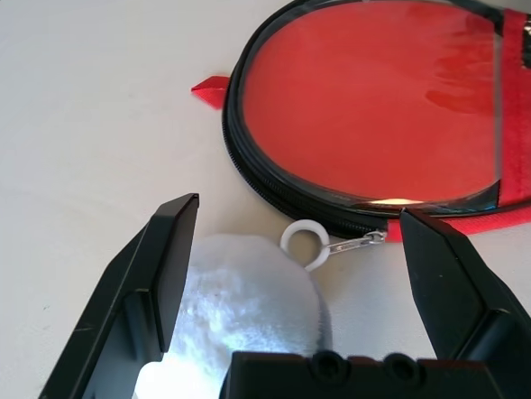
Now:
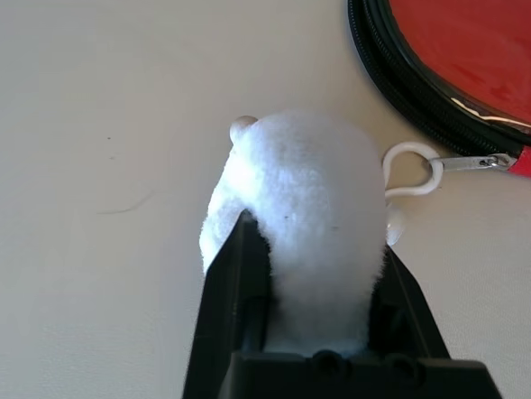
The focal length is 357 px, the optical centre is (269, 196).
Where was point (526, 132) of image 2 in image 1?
[389, 207]
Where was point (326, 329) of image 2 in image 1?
out of view
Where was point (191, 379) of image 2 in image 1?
on the gripper
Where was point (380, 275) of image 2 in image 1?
on the gripper
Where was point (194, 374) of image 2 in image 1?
on the gripper
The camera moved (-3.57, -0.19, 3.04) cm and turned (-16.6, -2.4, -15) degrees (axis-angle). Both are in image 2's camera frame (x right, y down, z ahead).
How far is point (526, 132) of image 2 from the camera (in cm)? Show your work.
Same point in image 1: (389, 207)
Lens distortion: small
Without the rotation = (389, 207) rotated by (16.6, 2.4, 15) degrees = (415, 137)
Parallax in x = 415 − 526 = -111 px
Pixels from centre = 415 − 269 = 146 px
Depth = (focal length × move right − pixels from centre × move ahead) ÷ parallax = (357 × (-3.57) − 146 × 3.04) ÷ (-111) = (-1274.49 − 443.84) ÷ (-111) = -1718.33 ÷ (-111) = 15.5 cm
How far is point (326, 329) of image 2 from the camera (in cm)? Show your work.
Same point in image 1: out of view, so can't triangulate
Depth by eye ≈ 9.1 cm
